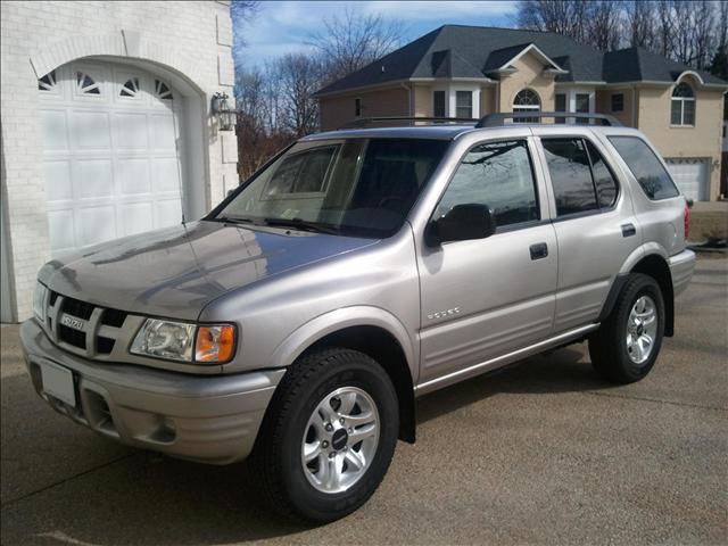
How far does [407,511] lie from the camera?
11.6 ft

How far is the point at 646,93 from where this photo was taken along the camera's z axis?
1291 inches

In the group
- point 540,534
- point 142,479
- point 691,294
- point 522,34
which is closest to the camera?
point 540,534

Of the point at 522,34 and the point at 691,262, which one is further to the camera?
the point at 522,34

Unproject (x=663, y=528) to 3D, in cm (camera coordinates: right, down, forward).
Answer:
(136, 116, 334)

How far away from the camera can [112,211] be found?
349 inches

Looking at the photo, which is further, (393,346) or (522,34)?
(522,34)

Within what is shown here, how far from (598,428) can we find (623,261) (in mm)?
1213

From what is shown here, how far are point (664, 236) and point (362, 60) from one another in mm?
10433

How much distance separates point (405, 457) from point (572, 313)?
1.48 m

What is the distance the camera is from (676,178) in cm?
3375

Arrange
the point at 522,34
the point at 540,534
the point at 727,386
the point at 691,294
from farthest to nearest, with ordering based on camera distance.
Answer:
the point at 522,34 → the point at 691,294 → the point at 727,386 → the point at 540,534

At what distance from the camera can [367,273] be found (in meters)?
3.50

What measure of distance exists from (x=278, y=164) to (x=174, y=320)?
210 cm

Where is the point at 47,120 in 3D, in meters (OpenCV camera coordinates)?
(-3.47, -1.67, 8.07)

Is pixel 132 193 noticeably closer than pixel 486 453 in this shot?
No

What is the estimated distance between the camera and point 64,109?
824 centimetres

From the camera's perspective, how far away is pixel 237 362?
9.87 ft

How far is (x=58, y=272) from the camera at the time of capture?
3781mm

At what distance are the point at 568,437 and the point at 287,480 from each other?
1978 mm

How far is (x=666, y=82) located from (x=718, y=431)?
3181cm

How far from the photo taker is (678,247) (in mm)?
5699

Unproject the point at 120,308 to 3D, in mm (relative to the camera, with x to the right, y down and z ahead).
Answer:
(-1055, 155, 3189)
